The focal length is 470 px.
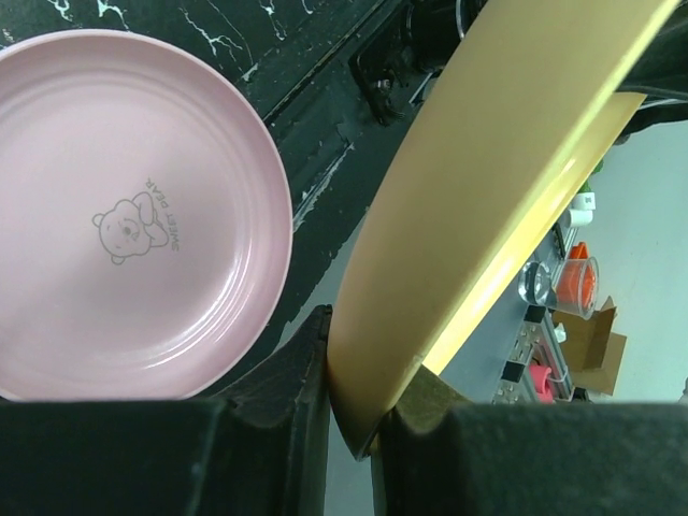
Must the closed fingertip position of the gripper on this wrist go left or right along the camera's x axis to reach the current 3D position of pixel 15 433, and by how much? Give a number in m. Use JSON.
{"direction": "left", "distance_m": 0.024}

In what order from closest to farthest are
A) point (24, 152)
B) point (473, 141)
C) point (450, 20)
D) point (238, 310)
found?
1. point (473, 141)
2. point (24, 152)
3. point (238, 310)
4. point (450, 20)

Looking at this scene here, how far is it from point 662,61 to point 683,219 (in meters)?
2.937

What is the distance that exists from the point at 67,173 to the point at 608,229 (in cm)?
293.3

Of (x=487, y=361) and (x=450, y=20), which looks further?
(x=487, y=361)

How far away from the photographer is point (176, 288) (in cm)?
27.8

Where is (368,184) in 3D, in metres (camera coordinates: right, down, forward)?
(0.022, -0.066, 0.418)

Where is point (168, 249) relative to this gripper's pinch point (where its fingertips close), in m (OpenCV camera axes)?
(-0.103, -0.024, 0.123)

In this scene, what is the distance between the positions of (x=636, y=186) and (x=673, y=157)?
0.288 metres

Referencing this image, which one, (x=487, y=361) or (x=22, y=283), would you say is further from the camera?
(x=487, y=361)

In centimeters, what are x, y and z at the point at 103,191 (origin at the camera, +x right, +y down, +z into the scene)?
(-12.5, -3.5, 24.5)

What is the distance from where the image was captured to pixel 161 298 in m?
0.272

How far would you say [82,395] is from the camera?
0.235 m

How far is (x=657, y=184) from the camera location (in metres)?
2.665

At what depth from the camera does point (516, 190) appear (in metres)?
0.065

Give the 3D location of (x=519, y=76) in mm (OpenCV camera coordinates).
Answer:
(25, -26, 66)

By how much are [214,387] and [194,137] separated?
6.44 inches

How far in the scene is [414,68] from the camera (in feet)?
1.448

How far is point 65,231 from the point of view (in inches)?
9.19

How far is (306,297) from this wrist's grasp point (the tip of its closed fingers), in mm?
223

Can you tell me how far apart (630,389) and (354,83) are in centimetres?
235.5

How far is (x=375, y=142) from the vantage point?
423 mm

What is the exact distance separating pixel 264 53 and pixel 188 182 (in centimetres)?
11.7

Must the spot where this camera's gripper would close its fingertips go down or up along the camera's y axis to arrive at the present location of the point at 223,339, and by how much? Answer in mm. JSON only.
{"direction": "down", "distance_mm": 32}

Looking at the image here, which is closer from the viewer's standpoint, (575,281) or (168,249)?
(168,249)

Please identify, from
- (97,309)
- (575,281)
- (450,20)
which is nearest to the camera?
(97,309)

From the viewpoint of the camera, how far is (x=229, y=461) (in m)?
0.041
